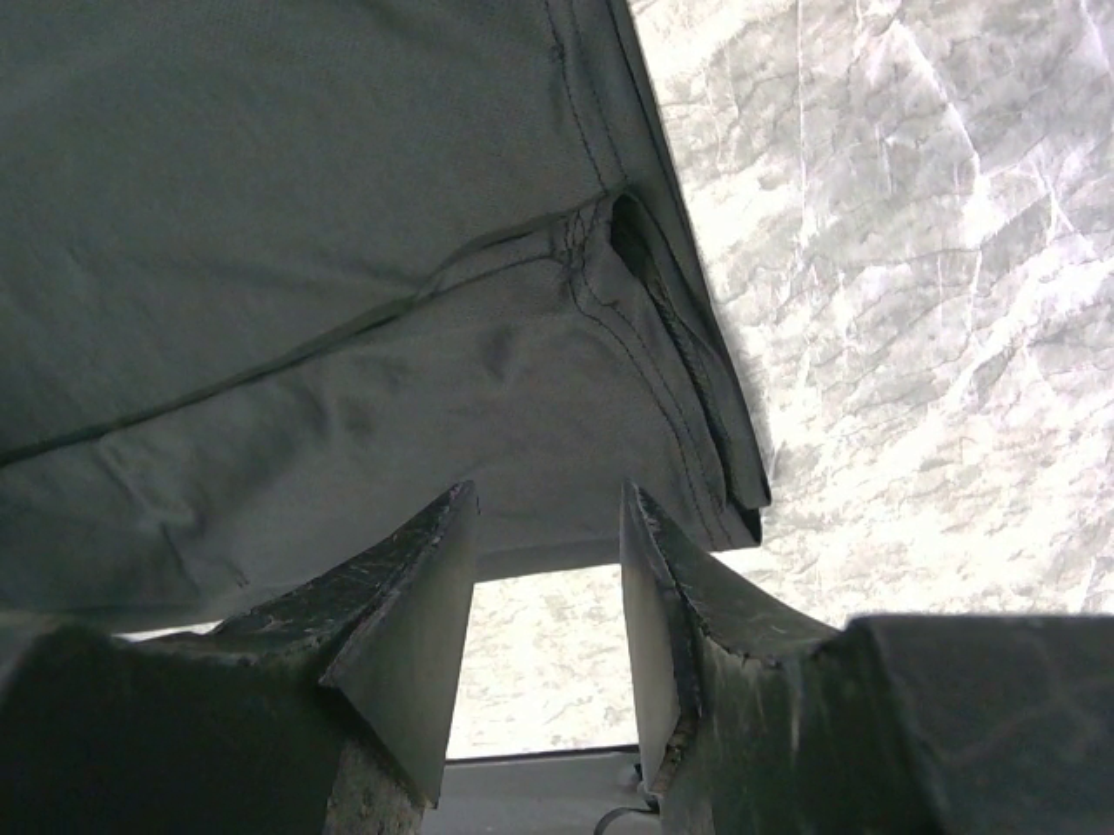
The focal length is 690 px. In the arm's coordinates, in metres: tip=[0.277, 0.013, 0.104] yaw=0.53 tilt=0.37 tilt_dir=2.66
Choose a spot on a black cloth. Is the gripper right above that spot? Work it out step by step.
Black cloth: at (345, 260)
Spot straight below the gripper: (615, 319)
Offset right in the image ≈ -0.094 m
Offset up in the image ≈ 0.014 m
Image right, in the arm's axes = (cos(yaw), sin(yaw)) = (cos(0.53), sin(0.53)) = (0.863, 0.506)
Image up, in the arm's axes = (-sin(yaw), cos(yaw)) = (-0.506, 0.863)
Move = offset right * image right + offset up * image up = -0.094 * (0.863, 0.506) + 0.014 * (-0.506, 0.863) = (-0.088, -0.035) m
New position = tip + move = (0.277, 0.013) + (-0.088, -0.035) = (0.189, -0.022) m
Length of the move = sqrt((-0.088)^2 + (-0.035)^2) = 0.095 m
Lined up (within 0.02 m)? 0.095 >= 0.02, so no
